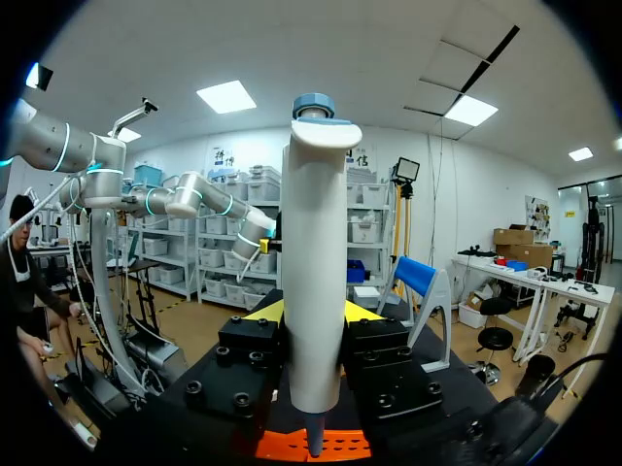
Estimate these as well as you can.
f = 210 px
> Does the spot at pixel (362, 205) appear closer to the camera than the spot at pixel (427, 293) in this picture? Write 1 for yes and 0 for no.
0
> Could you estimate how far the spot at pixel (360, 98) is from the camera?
About 204 cm.
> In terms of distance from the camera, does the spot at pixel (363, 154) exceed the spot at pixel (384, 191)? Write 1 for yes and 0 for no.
1
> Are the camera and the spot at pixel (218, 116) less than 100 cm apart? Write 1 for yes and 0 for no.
0
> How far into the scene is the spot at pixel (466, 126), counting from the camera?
It's roughly 211 cm from the lens.
